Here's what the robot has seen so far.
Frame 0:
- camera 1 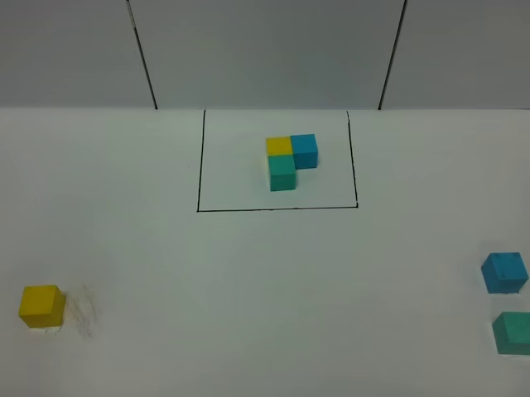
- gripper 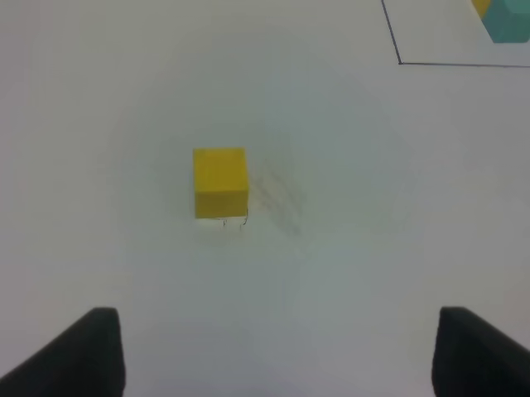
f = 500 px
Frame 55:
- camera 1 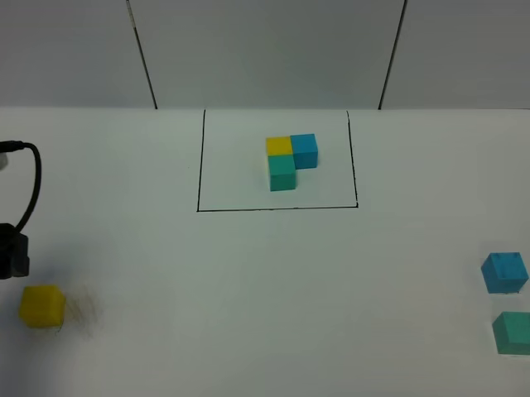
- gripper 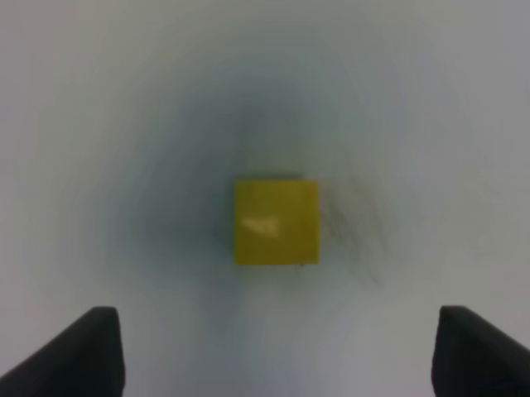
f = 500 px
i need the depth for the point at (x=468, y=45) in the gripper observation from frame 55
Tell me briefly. 27.6 cm.
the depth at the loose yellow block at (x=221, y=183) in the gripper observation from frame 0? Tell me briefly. About 35.4 cm.
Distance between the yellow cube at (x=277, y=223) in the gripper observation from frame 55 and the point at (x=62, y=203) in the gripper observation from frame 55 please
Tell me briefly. 11.4 cm or so.
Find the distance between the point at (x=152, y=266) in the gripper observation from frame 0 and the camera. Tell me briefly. Roughly 36.0 cm.
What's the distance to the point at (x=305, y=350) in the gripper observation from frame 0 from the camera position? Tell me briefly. Around 33.7 cm.
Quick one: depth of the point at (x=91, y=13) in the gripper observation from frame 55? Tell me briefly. Around 26.3 cm.
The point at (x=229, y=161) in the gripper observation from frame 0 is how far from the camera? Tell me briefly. Close to 36.5 cm.
